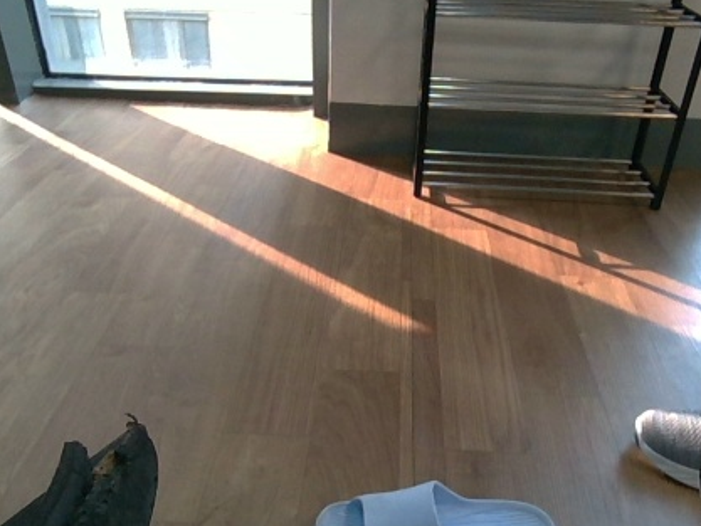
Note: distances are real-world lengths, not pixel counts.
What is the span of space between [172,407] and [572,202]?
2.887 feet

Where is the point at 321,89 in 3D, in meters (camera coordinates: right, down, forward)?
(-0.069, -0.419, 1.664)

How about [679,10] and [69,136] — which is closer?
[679,10]

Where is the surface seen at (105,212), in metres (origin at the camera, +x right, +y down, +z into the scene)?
(-0.459, -0.093, 1.272)

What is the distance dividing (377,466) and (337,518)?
0.354ft

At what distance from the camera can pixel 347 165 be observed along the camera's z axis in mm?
1477

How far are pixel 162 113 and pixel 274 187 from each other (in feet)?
1.909

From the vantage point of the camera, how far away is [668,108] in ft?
4.632

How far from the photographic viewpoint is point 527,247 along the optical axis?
1158 mm

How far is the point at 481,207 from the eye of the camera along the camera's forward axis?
4.272 ft

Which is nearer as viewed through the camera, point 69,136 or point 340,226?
point 340,226

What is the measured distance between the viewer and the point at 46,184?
1387 millimetres

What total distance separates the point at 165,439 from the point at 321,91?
1108 mm

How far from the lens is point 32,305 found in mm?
1003

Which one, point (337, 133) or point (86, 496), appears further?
point (337, 133)

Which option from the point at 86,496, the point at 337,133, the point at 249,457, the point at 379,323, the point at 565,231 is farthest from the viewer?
the point at 337,133

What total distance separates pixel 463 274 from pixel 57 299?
2.055ft

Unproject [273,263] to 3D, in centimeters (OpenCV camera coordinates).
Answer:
(-12.6, 0.1, 110.8)

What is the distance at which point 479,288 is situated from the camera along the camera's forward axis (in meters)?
1.041

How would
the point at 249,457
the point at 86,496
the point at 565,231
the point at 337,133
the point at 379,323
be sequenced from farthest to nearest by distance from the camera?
the point at 337,133 → the point at 565,231 → the point at 379,323 → the point at 249,457 → the point at 86,496

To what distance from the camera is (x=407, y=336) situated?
3.052 feet

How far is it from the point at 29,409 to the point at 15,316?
219 mm

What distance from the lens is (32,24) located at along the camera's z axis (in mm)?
1848
